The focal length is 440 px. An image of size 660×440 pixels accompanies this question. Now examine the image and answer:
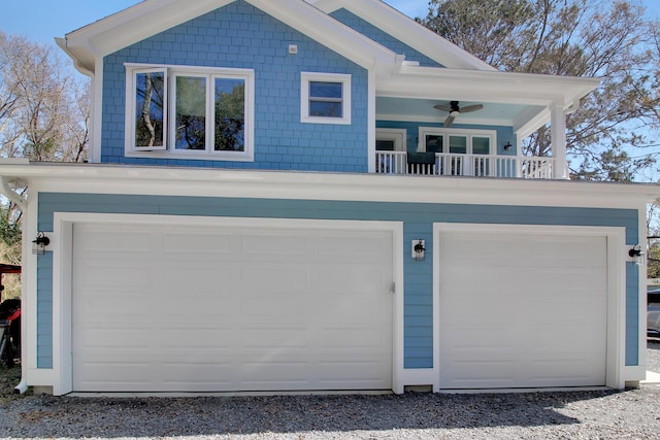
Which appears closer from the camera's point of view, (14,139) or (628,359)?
(628,359)

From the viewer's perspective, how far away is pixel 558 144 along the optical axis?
740 centimetres

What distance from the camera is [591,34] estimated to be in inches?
623

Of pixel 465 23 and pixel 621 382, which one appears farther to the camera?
pixel 465 23

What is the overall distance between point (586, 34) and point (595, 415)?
15192 millimetres

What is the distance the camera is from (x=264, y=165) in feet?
21.0

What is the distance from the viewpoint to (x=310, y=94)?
262 inches

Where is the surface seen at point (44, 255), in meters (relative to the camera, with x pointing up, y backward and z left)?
(-0.44, -5.52, 3.57)

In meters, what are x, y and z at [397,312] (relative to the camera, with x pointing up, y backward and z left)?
(-1.25, -5.91, -0.91)

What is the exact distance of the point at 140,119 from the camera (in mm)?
6289

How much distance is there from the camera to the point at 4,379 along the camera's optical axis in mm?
6113

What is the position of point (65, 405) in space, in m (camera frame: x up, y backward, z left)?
(-2.17, -5.16, 3.10)

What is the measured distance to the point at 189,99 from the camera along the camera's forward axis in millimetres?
6465

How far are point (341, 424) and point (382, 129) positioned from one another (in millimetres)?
6174

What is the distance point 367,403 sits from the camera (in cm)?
543

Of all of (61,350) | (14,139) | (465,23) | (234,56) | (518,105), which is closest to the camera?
(61,350)

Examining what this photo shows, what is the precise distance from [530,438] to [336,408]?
6.88 ft

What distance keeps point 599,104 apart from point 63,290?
17468 mm

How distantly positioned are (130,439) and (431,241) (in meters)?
4.18

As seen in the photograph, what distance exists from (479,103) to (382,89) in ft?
7.52

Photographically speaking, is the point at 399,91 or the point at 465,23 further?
the point at 465,23

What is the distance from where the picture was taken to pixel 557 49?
1557 centimetres

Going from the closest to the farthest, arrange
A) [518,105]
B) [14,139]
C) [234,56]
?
[234,56]
[518,105]
[14,139]
